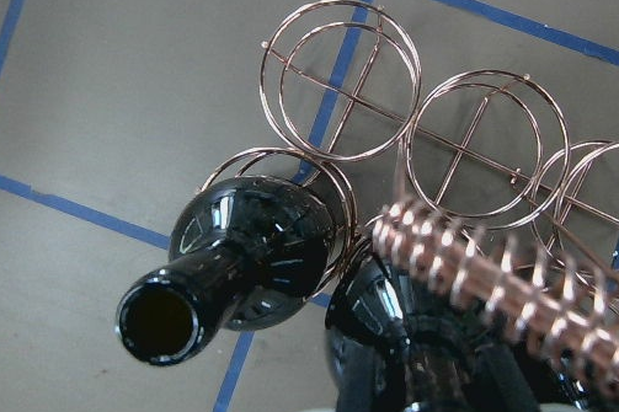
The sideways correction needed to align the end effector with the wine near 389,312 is 0.011 metres to the left.
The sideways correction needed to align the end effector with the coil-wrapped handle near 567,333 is 0.040 metres to the right.
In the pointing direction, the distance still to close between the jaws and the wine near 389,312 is 0.037 metres.
